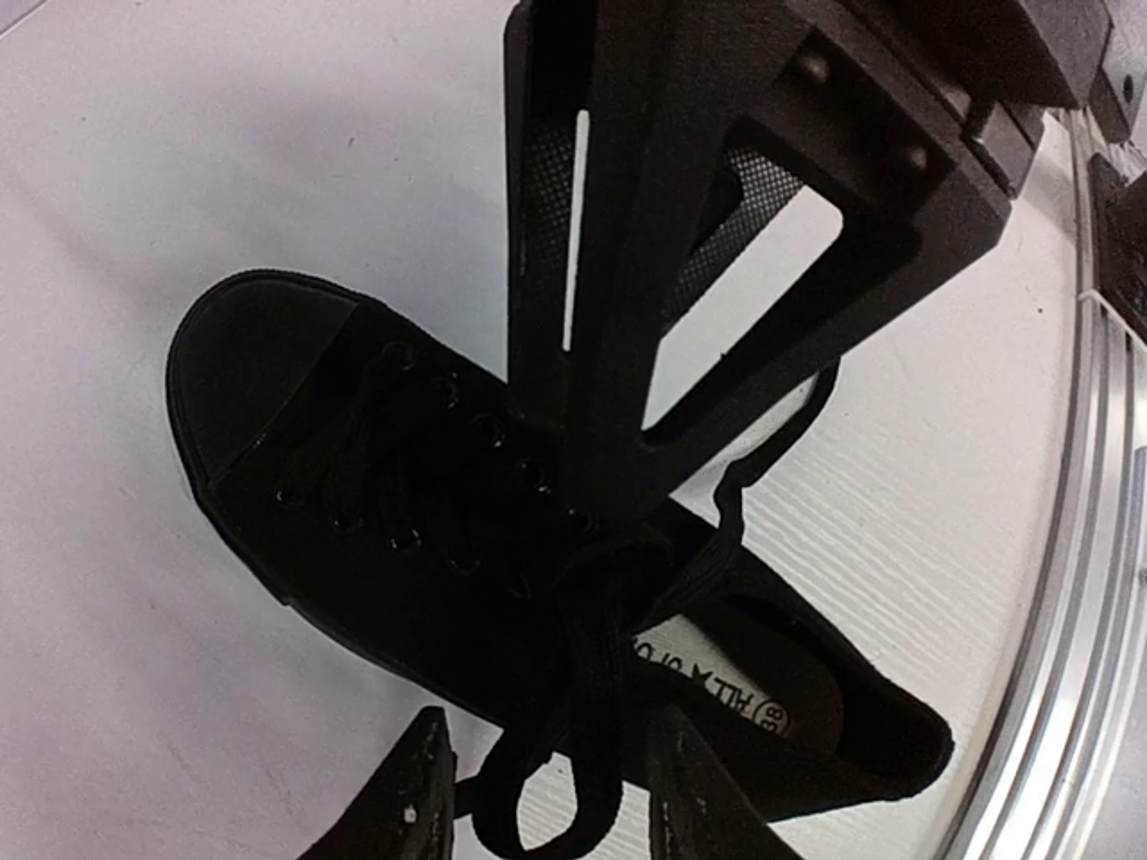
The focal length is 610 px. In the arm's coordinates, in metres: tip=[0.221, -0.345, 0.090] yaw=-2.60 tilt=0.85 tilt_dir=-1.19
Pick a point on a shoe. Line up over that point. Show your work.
Shoe: at (361, 461)
Where the gripper would land: (523, 706)
Offset right in the picture ≈ -0.042 m
Offset up in the picture ≈ 0.059 m
Picture right, in the arm's axes = (cos(yaw), sin(yaw)) = (cos(-2.60), sin(-2.60)) = (-0.857, -0.516)
Picture up, in the arm's axes = (-sin(yaw), cos(yaw)) = (0.516, -0.857)
Move = offset right × picture right + offset up × picture up = -0.042 × (-0.857, -0.516) + 0.059 × (0.516, -0.857) = (0.066, -0.029) m
Goal = tip + move = (0.221, -0.345) + (0.066, -0.029) = (0.287, -0.374) m
Distance to move = √(0.066² + (-0.029)²) = 0.072 m
Lined up before the move (within 0.02 m)? 0.072 ≥ 0.02, so no
